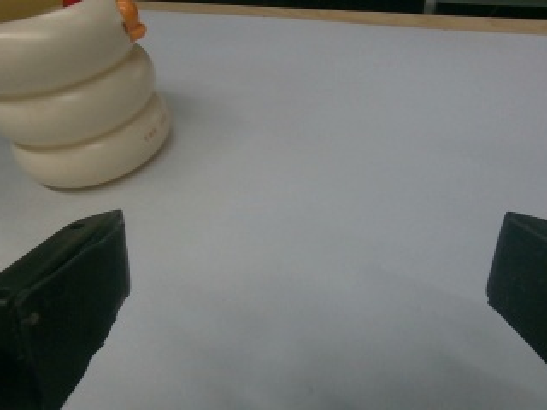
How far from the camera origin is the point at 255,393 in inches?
5.38

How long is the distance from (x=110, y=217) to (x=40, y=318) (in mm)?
28

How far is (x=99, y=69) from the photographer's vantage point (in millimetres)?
196

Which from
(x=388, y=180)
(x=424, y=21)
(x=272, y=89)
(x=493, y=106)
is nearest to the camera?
(x=388, y=180)

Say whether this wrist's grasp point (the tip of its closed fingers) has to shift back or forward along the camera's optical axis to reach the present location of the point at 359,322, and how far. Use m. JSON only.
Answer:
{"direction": "forward", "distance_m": 0.040}

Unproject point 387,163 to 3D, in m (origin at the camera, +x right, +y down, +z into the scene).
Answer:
(0.068, -0.025, 0.222)

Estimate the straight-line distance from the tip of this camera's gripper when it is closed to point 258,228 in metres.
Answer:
0.09

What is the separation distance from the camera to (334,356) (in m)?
0.14

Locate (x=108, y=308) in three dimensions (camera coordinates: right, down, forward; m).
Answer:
(-0.034, 0.022, 0.077)

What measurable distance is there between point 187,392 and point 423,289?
10.5 centimetres

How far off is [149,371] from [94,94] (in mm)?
145

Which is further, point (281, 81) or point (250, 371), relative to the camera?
point (281, 81)

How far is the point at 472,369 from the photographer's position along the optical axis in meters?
0.14

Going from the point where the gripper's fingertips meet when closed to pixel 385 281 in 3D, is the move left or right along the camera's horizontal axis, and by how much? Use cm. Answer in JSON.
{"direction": "right", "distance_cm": 4.2}

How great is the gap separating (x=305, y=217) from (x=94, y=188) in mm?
137

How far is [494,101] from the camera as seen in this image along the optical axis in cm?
25.7

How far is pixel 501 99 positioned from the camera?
25.8 centimetres

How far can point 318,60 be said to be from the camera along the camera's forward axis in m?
0.34

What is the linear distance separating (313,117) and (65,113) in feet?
0.52

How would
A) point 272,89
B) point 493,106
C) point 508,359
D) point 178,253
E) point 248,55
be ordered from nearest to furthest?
point 508,359
point 178,253
point 493,106
point 272,89
point 248,55

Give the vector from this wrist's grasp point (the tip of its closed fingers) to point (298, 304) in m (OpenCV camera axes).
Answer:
(0.003, 0.037, 0.049)

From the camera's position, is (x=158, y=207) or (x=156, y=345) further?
(x=158, y=207)

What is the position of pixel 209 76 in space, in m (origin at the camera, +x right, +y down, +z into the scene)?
(-0.058, -0.117, 0.337)

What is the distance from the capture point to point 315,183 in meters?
0.22

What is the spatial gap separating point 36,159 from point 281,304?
17.1 cm

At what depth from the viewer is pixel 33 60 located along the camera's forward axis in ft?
0.58

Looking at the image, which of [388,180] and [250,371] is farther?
[388,180]
